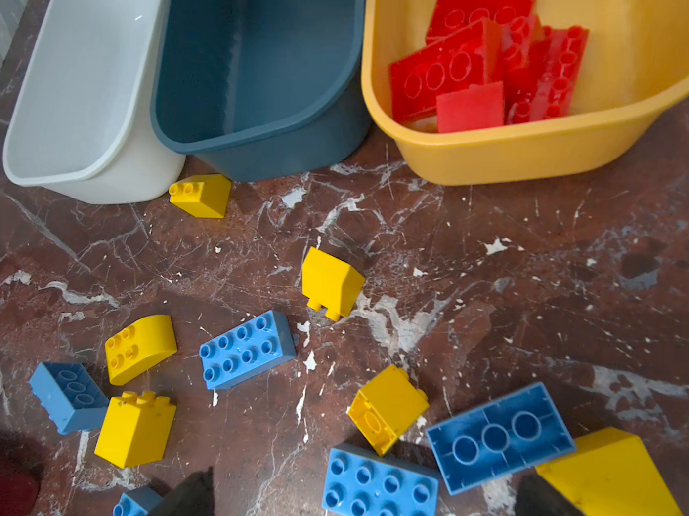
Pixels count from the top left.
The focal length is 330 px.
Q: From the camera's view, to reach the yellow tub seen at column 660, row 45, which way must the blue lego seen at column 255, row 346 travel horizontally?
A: right
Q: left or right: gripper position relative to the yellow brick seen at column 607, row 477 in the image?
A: left
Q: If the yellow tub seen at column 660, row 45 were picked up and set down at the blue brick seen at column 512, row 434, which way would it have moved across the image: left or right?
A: left
